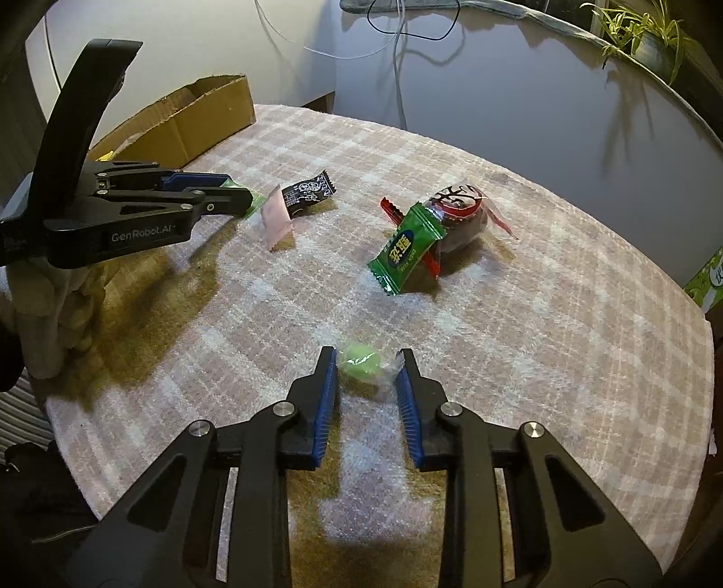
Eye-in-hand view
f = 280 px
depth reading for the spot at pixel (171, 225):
10.8 cm
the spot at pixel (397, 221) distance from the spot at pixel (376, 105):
63.2 cm
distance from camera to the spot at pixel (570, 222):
17.4 cm
